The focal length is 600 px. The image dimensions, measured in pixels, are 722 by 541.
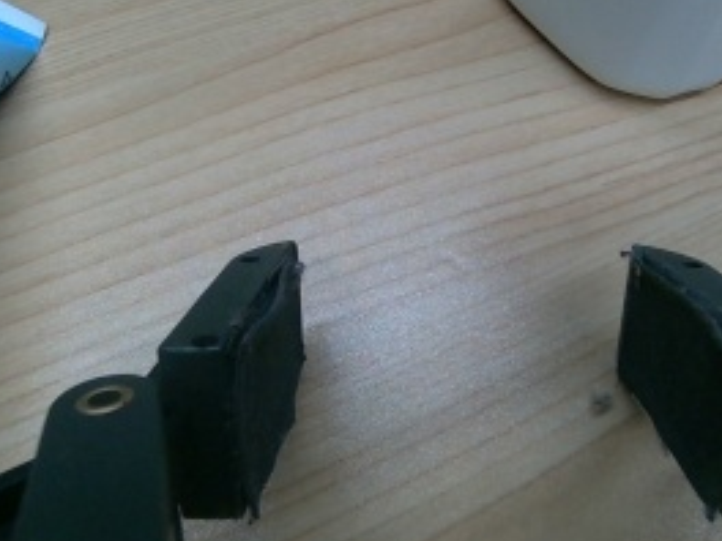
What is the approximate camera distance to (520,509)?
0.095 m

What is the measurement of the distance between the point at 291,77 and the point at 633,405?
0.105 m

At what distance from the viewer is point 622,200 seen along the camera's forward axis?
122 millimetres

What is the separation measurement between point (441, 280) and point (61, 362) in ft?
0.235

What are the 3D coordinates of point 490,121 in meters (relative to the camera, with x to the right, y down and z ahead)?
(0.030, -0.034, 0.134)

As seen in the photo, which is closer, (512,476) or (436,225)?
(512,476)

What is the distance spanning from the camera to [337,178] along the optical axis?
5.07 inches

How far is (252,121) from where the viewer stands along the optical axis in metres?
0.138

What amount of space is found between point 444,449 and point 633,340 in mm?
36

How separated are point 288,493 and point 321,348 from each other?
0.025 meters

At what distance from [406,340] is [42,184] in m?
0.086

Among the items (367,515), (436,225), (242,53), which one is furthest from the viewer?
(242,53)

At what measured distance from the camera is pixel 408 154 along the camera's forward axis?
0.131 metres

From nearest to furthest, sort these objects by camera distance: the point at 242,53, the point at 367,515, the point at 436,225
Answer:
the point at 367,515
the point at 436,225
the point at 242,53

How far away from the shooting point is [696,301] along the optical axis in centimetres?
7.3

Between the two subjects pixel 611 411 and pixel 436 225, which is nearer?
pixel 611 411

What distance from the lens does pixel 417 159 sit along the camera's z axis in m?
0.130

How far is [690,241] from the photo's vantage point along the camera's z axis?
0.116 meters

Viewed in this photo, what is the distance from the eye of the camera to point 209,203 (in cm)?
12.7

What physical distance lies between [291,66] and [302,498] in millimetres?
100

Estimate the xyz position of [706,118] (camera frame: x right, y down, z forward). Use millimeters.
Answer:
(81, -35, 131)

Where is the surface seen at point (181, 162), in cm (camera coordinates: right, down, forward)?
(-3.9, -2.4, 13.3)
